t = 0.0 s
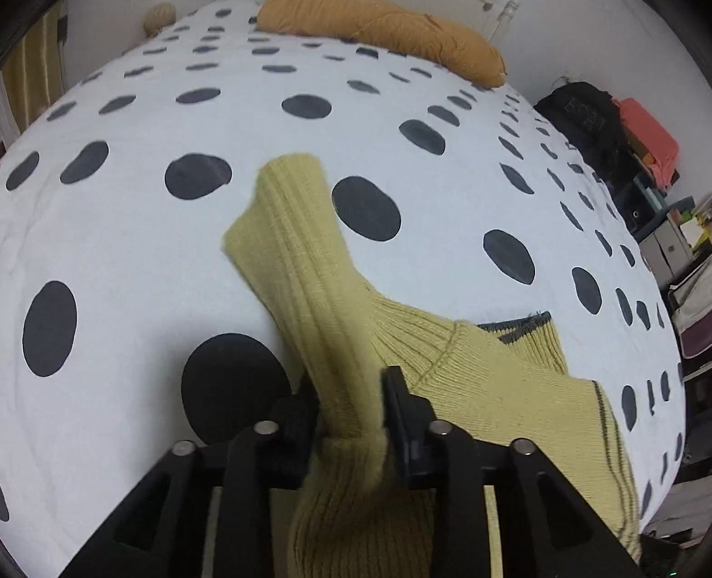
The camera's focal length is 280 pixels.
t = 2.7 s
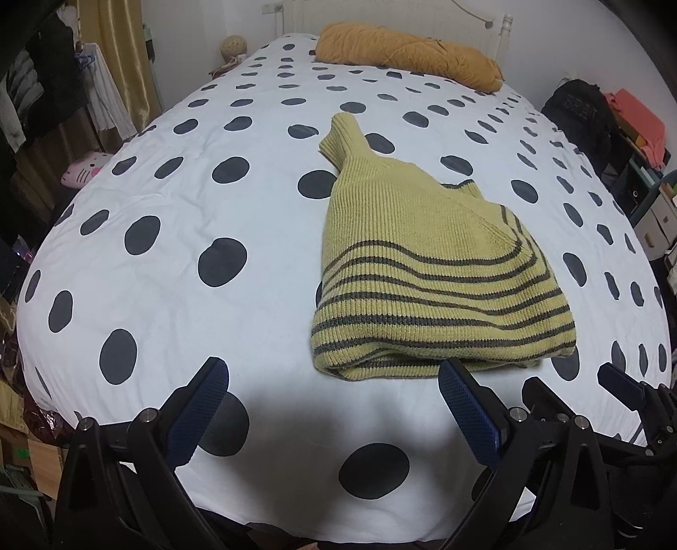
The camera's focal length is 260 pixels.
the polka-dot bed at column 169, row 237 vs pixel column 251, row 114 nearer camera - The polka-dot bed at column 169, row 237.
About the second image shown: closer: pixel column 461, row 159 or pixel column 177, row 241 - Pixel column 177, row 241.
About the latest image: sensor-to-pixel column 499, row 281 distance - 228mm.
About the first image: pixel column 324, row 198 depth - 123mm.
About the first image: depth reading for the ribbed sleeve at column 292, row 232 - 119mm.
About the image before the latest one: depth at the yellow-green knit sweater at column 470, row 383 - 129mm.
